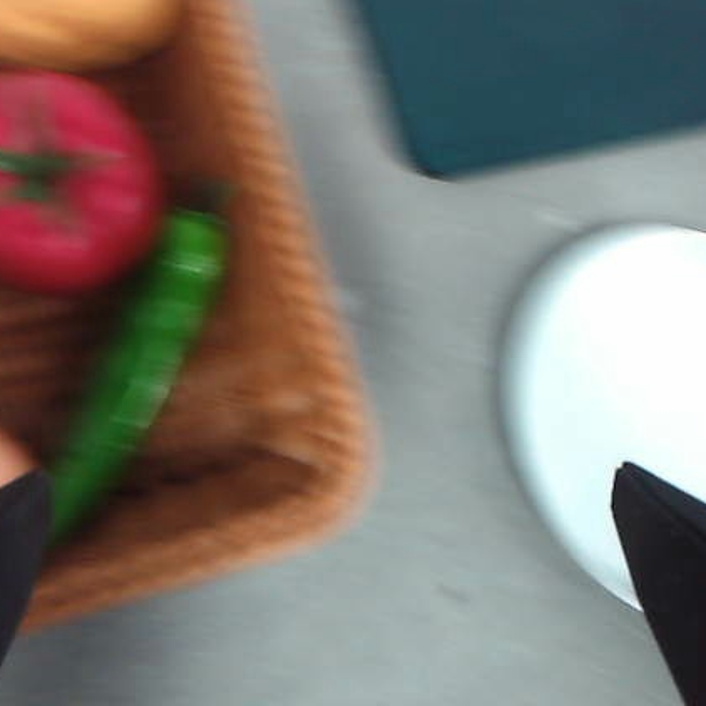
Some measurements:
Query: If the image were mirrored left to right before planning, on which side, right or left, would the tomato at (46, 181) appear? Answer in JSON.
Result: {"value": "right"}
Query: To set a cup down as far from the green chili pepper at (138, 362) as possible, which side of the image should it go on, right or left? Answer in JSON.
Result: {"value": "right"}
